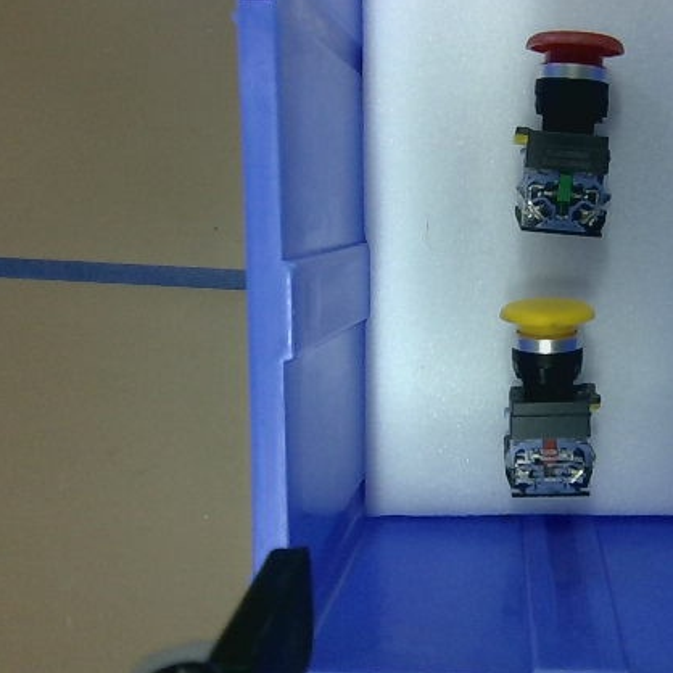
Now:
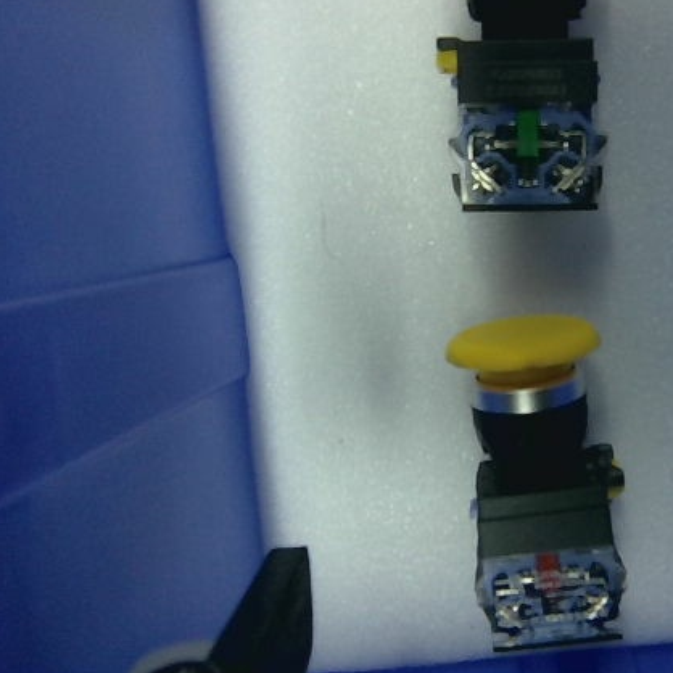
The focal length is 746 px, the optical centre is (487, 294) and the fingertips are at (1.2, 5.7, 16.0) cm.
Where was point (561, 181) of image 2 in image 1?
[581, 218]
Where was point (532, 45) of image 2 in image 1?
[572, 137]
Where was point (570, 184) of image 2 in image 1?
[586, 220]
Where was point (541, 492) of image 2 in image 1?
[550, 402]
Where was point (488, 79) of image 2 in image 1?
[544, 155]
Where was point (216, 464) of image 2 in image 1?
[350, 371]
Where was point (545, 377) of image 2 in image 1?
[559, 334]
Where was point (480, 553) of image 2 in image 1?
[510, 435]
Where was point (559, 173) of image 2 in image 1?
[580, 213]
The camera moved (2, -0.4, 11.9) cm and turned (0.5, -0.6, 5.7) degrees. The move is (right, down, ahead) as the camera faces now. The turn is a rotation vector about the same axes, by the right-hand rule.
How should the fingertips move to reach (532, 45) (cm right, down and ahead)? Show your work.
Match in image 1: (572, 137)
Lens distortion: small
Corrected for the turn = (572, 137) rotated by (-0.5, 0.6, -5.7) degrees = (564, 136)
Parallax in y = 136 - 45 = 91 px
Pixels from centre = 136 - 294 = -158 px
Depth = (focal length · move down - pixels from centre · move ahead) / parallax = (746 · (-0.4) - (-158) · 11.9) / 91 = (-298.4 - (-1880.2)) / 91 = 1581.8 / 91 = 17.4 cm
Right of the camera = (x - centre x) · depth / focal length = (532 - 487) · 17.4 / 746 = 1.0 cm
Down from the camera = (y - centre y) · depth / focal length = (45 - 294) · 17.4 / 746 = -5.8 cm
From the fingertips = (right, down, depth) - fingertips = (1.0, -5.8, 17.4) - (1.2, 5.7, 16.0) = (-0.2, -11.5, 1.4) cm
Is that point where the fingertips would close? no
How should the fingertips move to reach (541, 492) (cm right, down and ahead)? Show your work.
Match in image 1: (550, 402)
Lens distortion: small
Corrected for the turn = (550, 402) rotated by (-0.5, 0.6, -5.7) degrees = (569, 402)
Parallax in y = 402 - 492 = -90 px
Pixels from centre = 402 - 294 = 108 px
Depth = (focal length · move down - pixels from centre · move ahead) / parallax = (746 · (-0.4) - 108 · 11.9) / (-90) = (-298.4 - 1285.2) / (-90) = -1583.6 / (-90) = 17.6 cm
Right of the camera = (x - centre x) · depth / focal length = (541 - 487) · 17.6 / 746 = 1.3 cm
Down from the camera = (y - centre y) · depth / focal length = (492 - 294) · 17.6 / 746 = 4.7 cm
From the fingertips = (right, down, depth) - fingertips = (1.3, 4.7, 17.6) - (1.2, 5.7, 16.0) = (0.1, -1.0, 1.6) cm
Is that point where the fingertips would close? no
